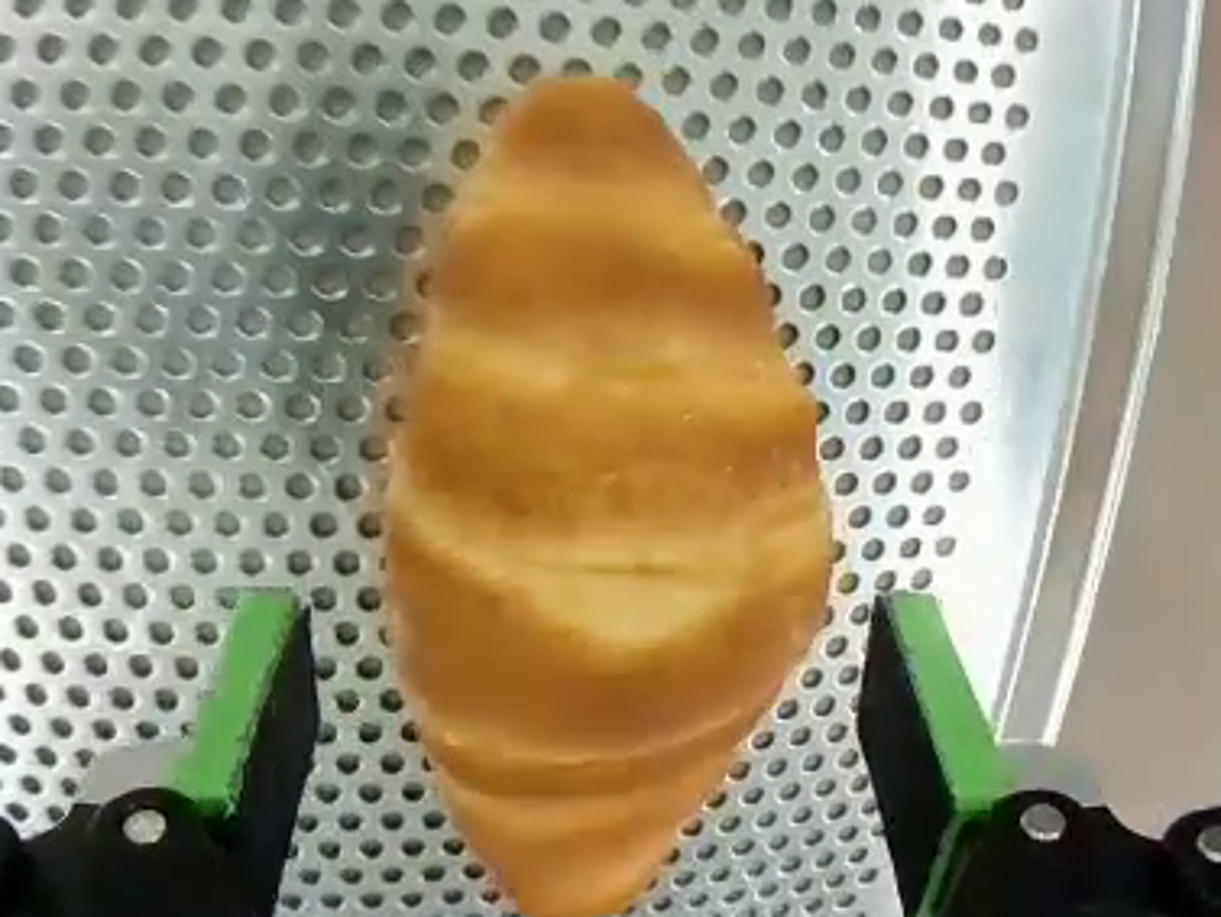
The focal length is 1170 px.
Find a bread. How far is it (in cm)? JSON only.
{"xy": [607, 510], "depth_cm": 15.0}
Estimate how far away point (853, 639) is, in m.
0.219
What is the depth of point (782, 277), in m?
0.196
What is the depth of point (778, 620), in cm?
16.1
